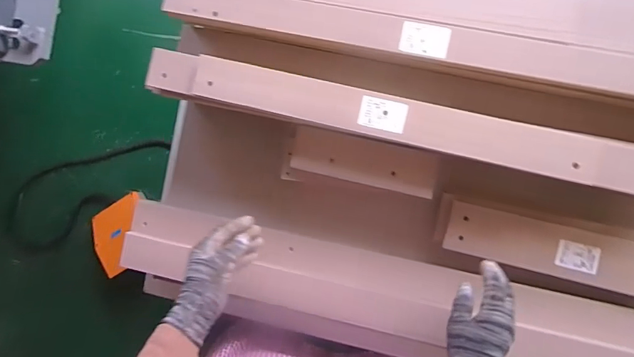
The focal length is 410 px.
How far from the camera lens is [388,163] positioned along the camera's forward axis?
62.2cm

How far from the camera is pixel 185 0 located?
0.597m

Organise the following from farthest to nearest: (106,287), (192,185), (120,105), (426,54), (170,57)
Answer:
(106,287)
(120,105)
(192,185)
(170,57)
(426,54)

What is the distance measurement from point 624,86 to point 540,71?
106mm

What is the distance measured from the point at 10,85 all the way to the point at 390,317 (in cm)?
152.9

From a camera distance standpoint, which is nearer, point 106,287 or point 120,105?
point 120,105

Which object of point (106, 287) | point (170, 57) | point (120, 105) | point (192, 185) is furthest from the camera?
point (106, 287)

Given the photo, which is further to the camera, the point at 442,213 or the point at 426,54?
the point at 442,213

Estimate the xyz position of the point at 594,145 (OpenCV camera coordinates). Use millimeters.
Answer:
(353, -42, 526)

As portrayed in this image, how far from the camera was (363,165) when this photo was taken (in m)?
0.626

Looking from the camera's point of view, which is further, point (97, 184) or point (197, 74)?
point (97, 184)

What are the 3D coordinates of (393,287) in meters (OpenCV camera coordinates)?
(0.123, 0.177, 0.669)

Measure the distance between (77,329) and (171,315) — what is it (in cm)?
155.6

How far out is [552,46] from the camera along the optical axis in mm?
589

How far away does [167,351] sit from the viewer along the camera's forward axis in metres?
0.464

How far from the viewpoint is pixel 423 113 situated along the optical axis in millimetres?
566

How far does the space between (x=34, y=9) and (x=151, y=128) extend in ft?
2.082

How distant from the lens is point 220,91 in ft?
1.987

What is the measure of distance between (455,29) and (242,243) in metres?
0.455

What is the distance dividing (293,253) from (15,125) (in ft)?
4.513

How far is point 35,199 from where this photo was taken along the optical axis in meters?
1.507

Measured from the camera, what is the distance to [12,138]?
152.7 centimetres

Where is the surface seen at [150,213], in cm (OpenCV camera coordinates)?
(-30.1, 6.4, 74.5)
